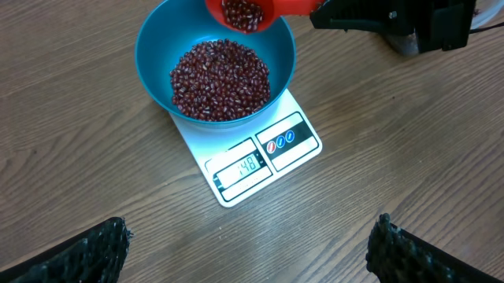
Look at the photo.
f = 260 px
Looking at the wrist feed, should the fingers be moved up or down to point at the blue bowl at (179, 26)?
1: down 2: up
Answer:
2: up
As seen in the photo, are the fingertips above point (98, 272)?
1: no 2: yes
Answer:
2: yes
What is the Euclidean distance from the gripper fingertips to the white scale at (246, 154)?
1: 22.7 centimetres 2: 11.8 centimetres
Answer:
1: 22.7 centimetres
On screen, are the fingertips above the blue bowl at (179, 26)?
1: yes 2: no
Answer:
2: no
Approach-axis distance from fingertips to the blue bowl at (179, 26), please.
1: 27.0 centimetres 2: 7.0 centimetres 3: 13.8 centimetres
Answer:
1: 27.0 centimetres
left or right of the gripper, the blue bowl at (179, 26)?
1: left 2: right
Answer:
1: left
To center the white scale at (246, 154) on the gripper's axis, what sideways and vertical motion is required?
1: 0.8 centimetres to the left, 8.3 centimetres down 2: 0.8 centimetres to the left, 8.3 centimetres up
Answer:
1: 0.8 centimetres to the left, 8.3 centimetres down
